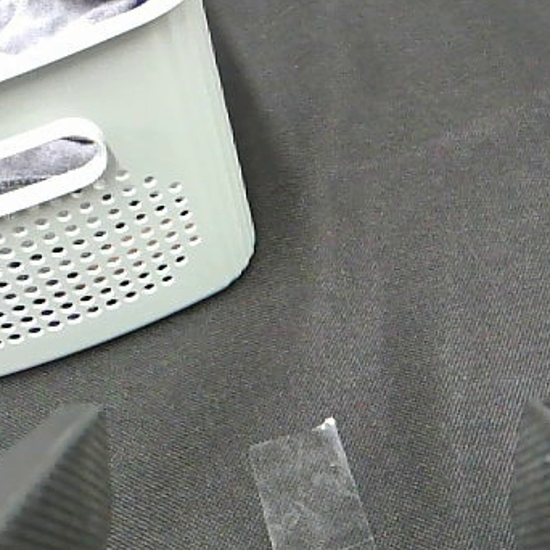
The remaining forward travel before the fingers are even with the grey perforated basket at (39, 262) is 25 cm.
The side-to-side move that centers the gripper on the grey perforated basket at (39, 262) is 12 cm left.
